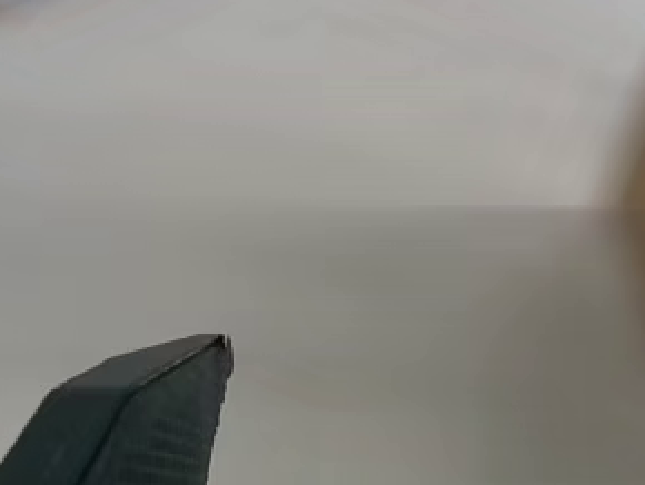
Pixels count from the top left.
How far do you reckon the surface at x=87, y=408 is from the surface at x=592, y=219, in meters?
approx 0.201 meters
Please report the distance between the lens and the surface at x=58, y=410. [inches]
The surface at x=58, y=410 sits about 2.9 inches away.
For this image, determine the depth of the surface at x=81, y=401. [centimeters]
Somewhere near 7.5 centimeters.
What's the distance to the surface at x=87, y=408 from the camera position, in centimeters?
7.4 centimeters or so.
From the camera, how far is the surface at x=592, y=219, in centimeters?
24.9 centimeters, roughly.
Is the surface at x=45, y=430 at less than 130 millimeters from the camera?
yep
